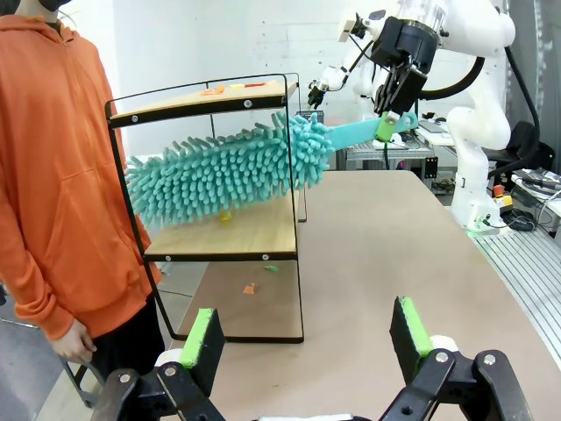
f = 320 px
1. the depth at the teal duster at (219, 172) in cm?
39 cm
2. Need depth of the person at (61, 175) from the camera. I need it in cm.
48 cm
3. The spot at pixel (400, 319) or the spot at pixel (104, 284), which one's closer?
The spot at pixel (400, 319)
